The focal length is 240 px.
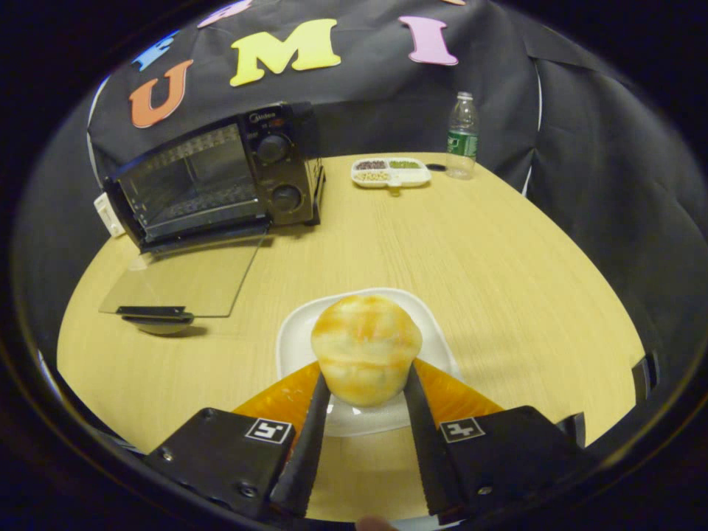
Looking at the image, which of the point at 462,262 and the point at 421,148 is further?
the point at 421,148

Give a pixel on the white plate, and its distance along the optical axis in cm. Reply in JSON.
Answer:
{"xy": [296, 336], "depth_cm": 20.1}

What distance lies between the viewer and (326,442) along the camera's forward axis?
127mm

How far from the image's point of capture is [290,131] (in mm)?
218

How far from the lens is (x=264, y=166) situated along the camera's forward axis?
0.246 m

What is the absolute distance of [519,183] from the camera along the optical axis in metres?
0.722

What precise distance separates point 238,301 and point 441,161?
548 mm

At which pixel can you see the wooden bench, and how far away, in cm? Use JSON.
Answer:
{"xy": [481, 258], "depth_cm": 25.2}

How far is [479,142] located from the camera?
63.7cm

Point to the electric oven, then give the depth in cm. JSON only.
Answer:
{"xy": [215, 180], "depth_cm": 42.1}

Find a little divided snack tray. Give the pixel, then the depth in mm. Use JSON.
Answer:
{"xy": [389, 172], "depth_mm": 417}

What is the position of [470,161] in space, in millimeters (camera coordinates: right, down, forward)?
(232, -243, 394)

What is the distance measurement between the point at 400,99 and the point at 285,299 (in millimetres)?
735

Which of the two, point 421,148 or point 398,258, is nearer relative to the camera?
point 398,258

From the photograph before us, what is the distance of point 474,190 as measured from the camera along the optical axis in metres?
0.379

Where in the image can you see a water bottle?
[462,136]

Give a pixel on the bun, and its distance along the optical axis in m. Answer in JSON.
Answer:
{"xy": [366, 349], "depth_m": 0.117}

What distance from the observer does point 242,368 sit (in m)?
0.180

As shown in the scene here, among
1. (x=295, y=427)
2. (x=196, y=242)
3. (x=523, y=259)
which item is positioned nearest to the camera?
(x=295, y=427)

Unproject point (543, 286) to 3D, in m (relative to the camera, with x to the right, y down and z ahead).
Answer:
(0.221, 0.026, 0.209)

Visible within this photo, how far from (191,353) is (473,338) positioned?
0.283m

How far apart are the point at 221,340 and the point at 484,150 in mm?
932

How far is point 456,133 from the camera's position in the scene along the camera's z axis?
362 mm
